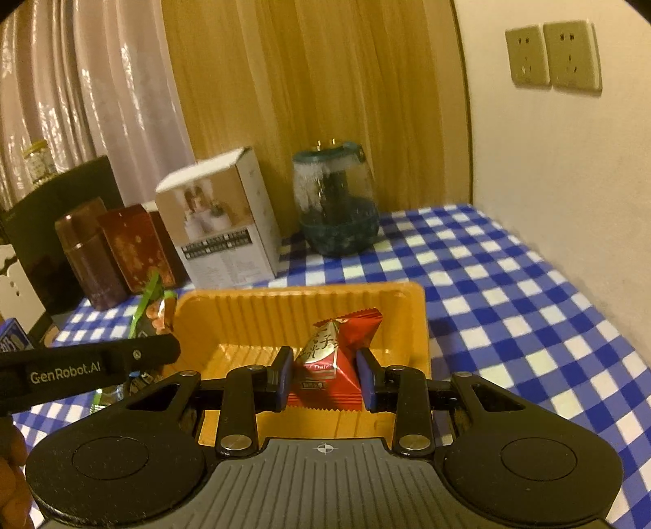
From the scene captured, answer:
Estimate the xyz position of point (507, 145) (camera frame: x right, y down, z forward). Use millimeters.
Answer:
(295, -220, 391)

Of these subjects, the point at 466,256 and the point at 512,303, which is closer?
the point at 512,303

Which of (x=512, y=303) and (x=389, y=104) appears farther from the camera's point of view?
(x=389, y=104)

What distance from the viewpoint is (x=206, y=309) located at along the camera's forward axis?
340mm

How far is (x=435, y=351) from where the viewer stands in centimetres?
28.6

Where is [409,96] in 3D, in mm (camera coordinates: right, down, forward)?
(148, -322, 446)

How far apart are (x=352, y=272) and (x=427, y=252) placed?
0.12 meters

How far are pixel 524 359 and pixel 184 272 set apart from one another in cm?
52.6

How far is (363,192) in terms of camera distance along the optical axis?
0.42 m

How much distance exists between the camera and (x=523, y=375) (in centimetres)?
23.3

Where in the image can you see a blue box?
(12,344)

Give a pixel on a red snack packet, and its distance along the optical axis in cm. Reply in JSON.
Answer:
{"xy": [337, 358], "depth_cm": 13.9}

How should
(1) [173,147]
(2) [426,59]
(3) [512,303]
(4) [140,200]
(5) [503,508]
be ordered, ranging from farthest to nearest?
(4) [140,200], (1) [173,147], (2) [426,59], (3) [512,303], (5) [503,508]

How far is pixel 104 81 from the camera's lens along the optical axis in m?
0.94

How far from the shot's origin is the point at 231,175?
0.36 meters

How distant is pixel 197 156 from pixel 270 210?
0.549 feet

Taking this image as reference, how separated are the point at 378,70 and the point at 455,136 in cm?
19.0

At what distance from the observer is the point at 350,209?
1.385 feet

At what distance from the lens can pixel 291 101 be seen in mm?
437
